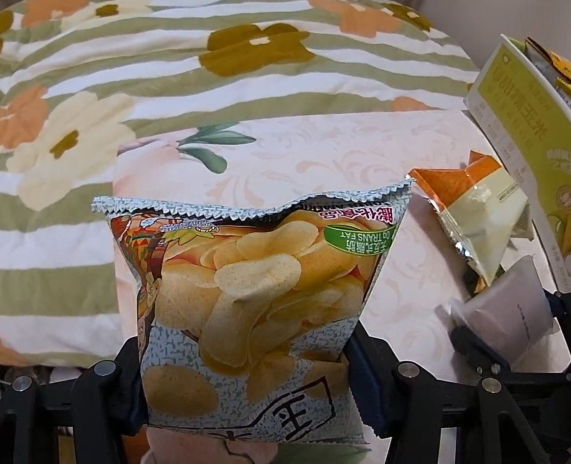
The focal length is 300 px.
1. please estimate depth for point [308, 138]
257 mm
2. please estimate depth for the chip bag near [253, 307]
78 mm
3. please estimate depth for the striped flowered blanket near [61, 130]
443 mm
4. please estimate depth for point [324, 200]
94 mm
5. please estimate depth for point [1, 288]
312 mm
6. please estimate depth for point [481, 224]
192 mm
